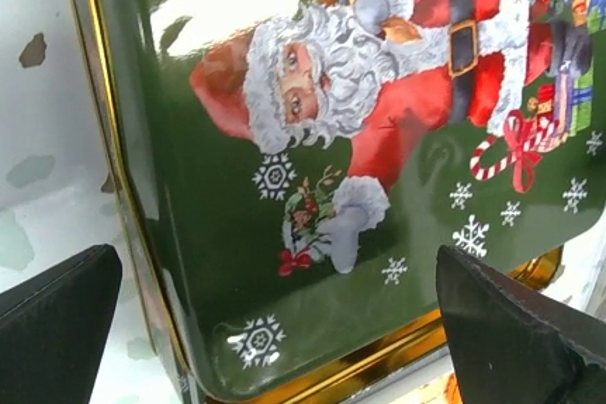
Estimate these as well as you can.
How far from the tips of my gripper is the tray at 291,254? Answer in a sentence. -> The separation between the fingertips and the tray at 291,254 measures 1 cm.
